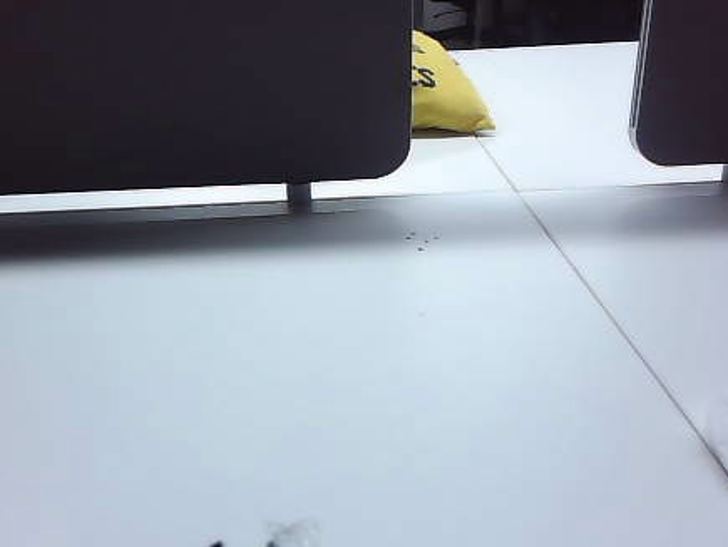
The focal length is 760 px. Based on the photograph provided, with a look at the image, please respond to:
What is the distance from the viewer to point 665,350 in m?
0.465

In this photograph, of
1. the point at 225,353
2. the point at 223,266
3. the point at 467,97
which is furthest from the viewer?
the point at 467,97

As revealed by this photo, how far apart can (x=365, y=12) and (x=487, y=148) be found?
282 mm

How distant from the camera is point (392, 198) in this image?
0.703m

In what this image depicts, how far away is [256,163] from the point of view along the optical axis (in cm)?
64.9

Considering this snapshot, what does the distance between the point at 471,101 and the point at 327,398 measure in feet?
1.894

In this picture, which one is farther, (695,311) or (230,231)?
(230,231)

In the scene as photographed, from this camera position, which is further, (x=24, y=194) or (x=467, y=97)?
(x=467, y=97)

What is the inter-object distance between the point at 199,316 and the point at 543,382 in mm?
224

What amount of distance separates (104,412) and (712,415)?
31.2cm

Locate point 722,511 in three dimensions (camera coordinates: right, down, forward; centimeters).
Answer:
(15.6, 10.3, 34.7)

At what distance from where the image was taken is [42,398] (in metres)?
0.424

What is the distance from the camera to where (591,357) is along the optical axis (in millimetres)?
458

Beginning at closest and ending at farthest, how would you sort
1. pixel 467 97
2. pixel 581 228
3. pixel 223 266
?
pixel 223 266 → pixel 581 228 → pixel 467 97

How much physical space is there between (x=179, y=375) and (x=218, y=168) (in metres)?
0.255

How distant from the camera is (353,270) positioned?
568 millimetres

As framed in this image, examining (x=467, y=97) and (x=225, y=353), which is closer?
(x=225, y=353)

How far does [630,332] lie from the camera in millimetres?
483

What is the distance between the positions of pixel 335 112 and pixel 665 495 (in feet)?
1.308

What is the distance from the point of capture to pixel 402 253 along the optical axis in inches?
23.41

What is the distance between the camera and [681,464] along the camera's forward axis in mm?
375

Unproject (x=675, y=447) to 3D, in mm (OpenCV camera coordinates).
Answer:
(151, 84, 385)

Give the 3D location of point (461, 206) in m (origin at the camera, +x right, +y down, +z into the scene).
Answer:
(0.086, -0.060, 0.682)
